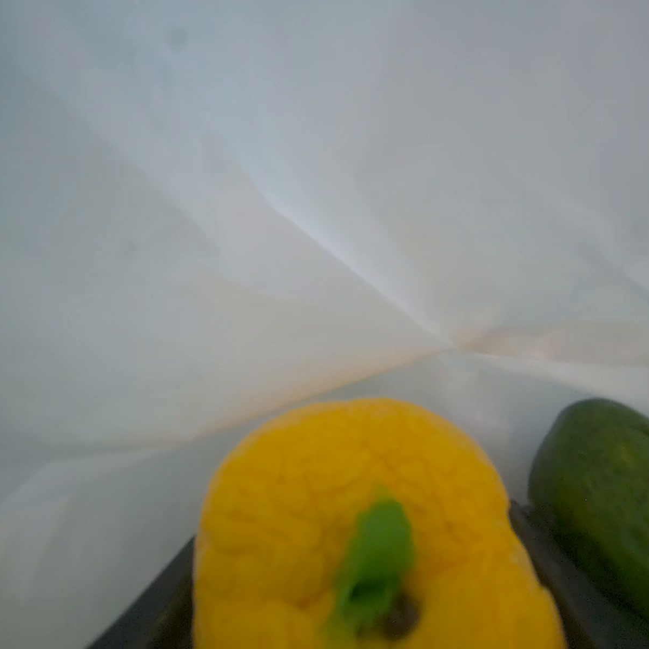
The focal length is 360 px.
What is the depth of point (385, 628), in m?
0.061
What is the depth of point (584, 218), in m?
0.174
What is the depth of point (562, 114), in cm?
21.9
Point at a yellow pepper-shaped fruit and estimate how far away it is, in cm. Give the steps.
Pixel: (337, 461)
Edges: (200, 524), (509, 524)
Apparent span = 509 - 200 = 309 px
Real span ~ 5.8 cm
Distance = focal length * real span / apparent span = 360 * 5.8 / 309 = 6.8 cm
